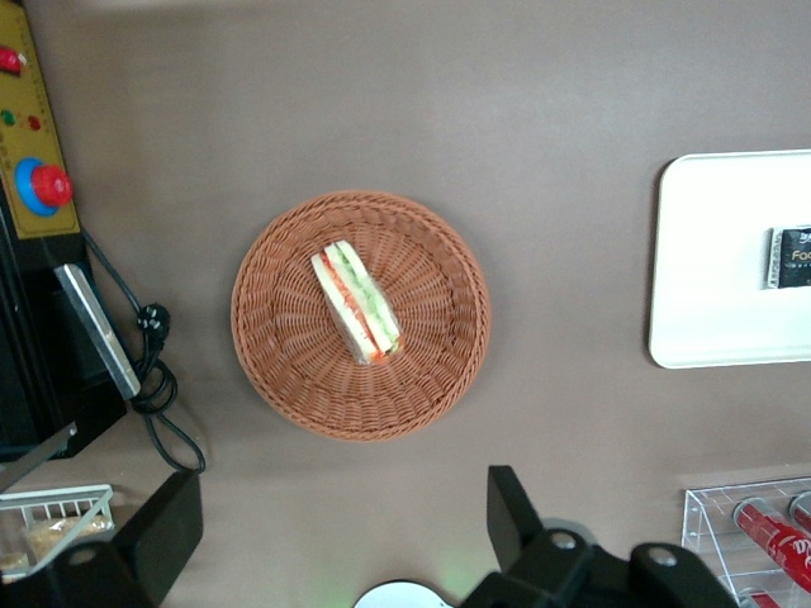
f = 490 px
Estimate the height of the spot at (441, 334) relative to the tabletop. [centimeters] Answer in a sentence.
The spot at (441, 334) is 2.0 centimetres above the tabletop.
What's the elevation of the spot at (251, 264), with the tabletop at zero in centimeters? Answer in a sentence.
The spot at (251, 264) is 5.8 centimetres above the tabletop.
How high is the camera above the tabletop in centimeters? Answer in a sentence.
The lens's height over the tabletop is 59.9 centimetres.
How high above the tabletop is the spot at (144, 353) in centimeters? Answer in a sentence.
The spot at (144, 353) is 2.7 centimetres above the tabletop.
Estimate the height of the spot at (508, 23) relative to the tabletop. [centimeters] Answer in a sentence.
Relative to the tabletop, the height of the spot at (508, 23) is 0.0 centimetres.
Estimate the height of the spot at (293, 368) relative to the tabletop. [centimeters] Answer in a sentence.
The spot at (293, 368) is 1.8 centimetres above the tabletop.
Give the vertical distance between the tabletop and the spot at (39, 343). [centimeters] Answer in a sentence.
Measured up from the tabletop, the spot at (39, 343) is at 12.9 centimetres.
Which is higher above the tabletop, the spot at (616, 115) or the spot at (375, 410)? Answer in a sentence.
The one that's higher is the spot at (375, 410).
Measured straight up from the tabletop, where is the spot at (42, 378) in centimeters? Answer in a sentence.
Relative to the tabletop, the height of the spot at (42, 378) is 13.5 centimetres.
